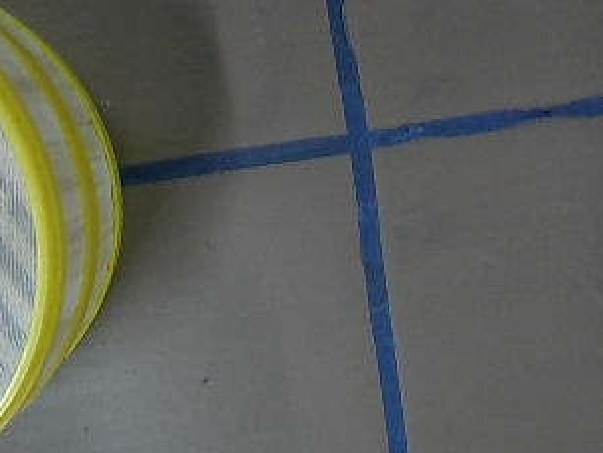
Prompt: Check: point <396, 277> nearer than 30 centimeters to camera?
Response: No.

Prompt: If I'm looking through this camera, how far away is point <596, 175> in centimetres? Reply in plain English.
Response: That's 44.5 centimeters.

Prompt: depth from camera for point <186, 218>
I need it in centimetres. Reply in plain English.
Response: Looks like 45.5 centimeters.

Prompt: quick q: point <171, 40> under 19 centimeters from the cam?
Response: No.

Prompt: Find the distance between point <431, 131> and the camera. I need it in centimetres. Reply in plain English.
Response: Roughly 44.5 centimeters.

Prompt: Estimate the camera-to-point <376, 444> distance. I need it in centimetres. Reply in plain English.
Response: The camera is 47.2 centimeters from point <376, 444>.

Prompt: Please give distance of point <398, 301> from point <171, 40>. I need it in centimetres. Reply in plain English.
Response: approx 16.9 centimeters

